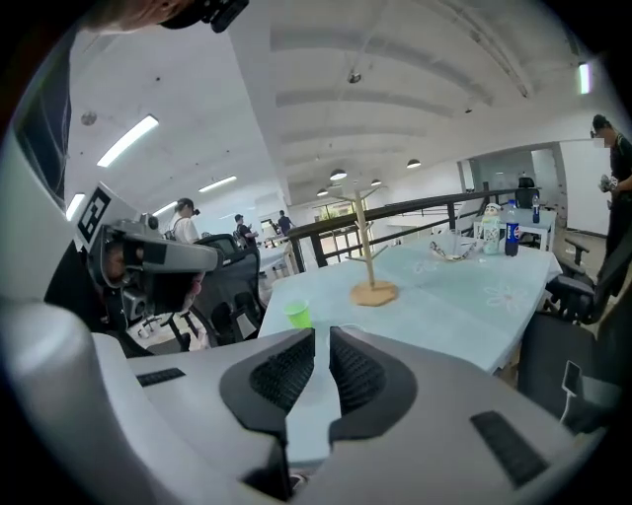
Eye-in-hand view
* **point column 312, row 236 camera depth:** 39.8 inches
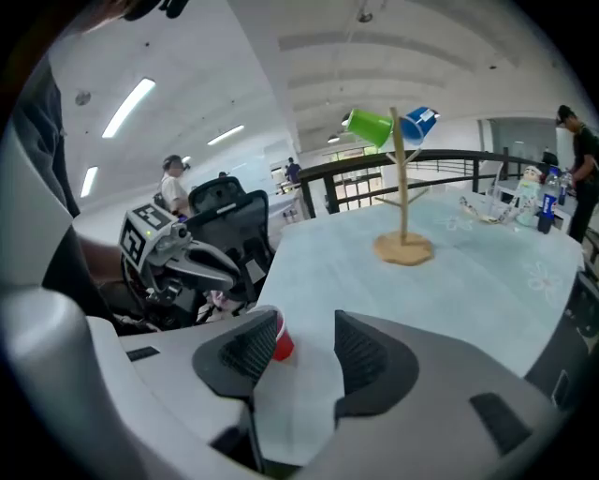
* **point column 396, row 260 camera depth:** 12.0 inches
